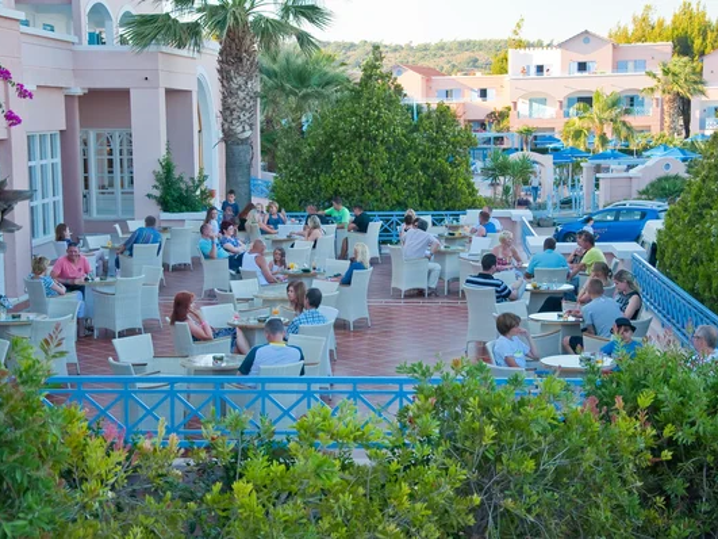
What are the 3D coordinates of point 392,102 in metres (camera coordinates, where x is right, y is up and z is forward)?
(0.70, 3.44, 22.74)

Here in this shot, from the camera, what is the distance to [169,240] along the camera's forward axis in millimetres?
19154

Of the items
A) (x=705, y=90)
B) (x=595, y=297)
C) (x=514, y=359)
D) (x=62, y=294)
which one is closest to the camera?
(x=514, y=359)

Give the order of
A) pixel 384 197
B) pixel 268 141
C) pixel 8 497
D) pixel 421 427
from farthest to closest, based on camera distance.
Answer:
pixel 268 141, pixel 384 197, pixel 421 427, pixel 8 497

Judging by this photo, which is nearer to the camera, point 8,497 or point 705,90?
point 8,497

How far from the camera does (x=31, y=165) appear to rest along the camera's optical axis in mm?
18849

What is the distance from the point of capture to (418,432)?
5.63 meters

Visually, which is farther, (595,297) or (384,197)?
(384,197)

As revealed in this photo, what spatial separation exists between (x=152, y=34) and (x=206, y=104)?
6.89 meters

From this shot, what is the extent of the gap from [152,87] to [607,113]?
4320 centimetres

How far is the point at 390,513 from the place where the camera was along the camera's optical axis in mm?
5197

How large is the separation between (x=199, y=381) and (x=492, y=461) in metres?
2.47

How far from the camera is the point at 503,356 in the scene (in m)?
9.27

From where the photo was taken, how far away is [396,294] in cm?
1688

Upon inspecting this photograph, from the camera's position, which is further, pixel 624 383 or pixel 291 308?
pixel 291 308

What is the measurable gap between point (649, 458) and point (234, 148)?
744 inches

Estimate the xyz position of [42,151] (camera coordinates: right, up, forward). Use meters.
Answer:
(-5.61, 2.10, 19.54)

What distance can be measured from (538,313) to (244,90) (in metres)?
12.9

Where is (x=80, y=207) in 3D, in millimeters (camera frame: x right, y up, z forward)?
(-5734, 1267, 22692)

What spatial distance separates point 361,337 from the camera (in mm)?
13642

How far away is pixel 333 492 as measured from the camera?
5.10m

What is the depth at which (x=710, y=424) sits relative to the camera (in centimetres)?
586

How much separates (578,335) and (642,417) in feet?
17.6
